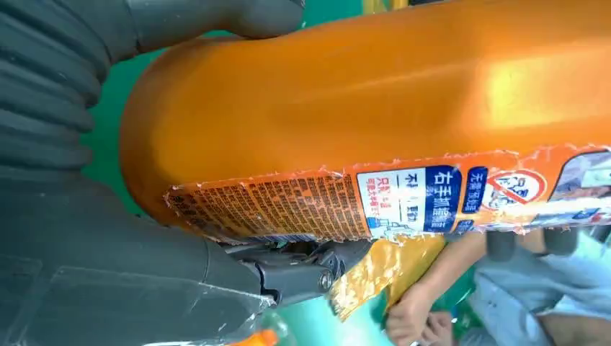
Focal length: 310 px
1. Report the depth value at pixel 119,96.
7.9 in
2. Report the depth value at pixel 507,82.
3.0 in
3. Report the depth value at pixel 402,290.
22.8 in
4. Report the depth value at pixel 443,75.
3.1 in
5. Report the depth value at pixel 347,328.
21.0 in
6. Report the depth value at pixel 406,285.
22.9 in
